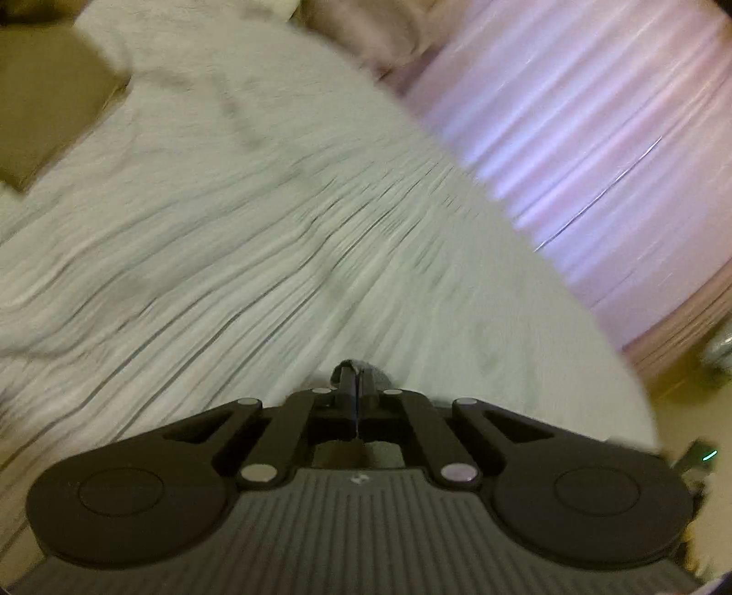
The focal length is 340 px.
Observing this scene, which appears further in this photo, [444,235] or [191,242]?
[444,235]

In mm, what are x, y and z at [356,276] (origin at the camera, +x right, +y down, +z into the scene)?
(-6, -10, 233)

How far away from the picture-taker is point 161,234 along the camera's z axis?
0.473ft

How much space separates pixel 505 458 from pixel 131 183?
19.9cm

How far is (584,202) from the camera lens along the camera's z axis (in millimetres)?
1209

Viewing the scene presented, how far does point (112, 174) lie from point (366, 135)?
14.79 inches

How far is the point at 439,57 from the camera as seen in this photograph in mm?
1118

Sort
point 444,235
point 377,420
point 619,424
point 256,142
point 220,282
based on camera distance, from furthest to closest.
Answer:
point 619,424 → point 444,235 → point 256,142 → point 220,282 → point 377,420

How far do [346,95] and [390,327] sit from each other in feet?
1.581

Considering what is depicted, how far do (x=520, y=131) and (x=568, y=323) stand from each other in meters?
0.934

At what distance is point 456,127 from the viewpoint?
4.119 feet

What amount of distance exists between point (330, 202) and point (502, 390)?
213 millimetres

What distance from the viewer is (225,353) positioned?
0.444 ft

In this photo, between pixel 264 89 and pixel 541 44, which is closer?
pixel 264 89

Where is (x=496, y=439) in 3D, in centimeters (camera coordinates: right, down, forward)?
(3.1, 3.4, 6.9)

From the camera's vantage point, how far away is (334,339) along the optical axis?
184mm

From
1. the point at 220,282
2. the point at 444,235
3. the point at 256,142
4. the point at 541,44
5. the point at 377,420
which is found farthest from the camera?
the point at 541,44

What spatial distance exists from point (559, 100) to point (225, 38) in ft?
4.130

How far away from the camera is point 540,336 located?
43.2 cm

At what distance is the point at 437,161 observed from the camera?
0.642 meters

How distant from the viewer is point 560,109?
105.7cm

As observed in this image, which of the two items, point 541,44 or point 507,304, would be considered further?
point 541,44

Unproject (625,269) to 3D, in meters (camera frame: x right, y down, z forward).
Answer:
(1.233, -0.101, 1.260)
